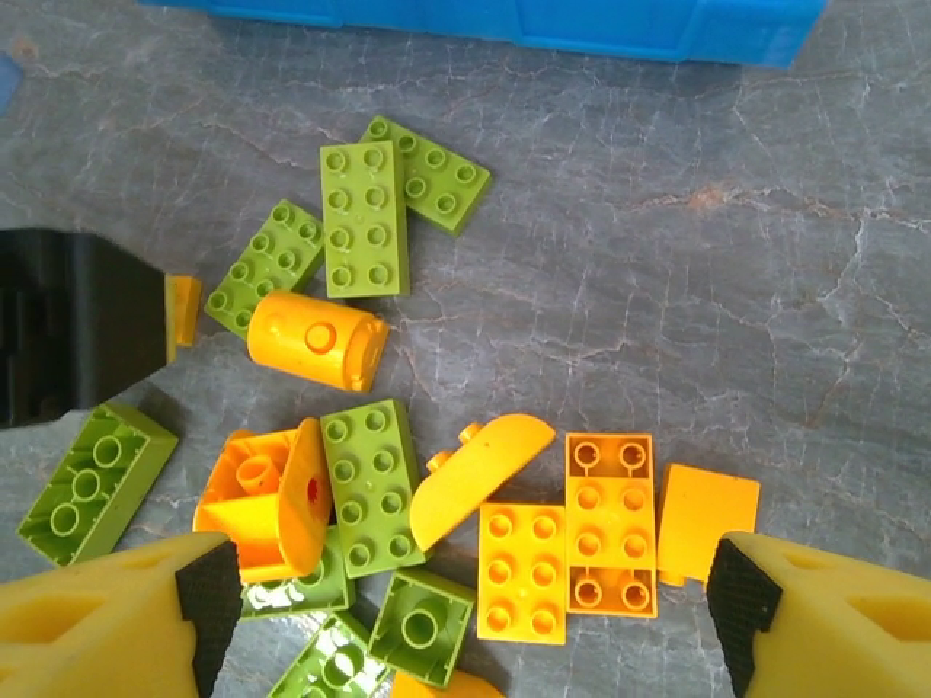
Which direction of camera yaw, right or left, would take the green brick at (79,516) farther from the middle of the image?
right
Of the two ends of the x-interval covering the olive-green lego at (444,185) and the green brick at (79,516), which, left or right, is set by the olive-green lego at (444,185)?
right
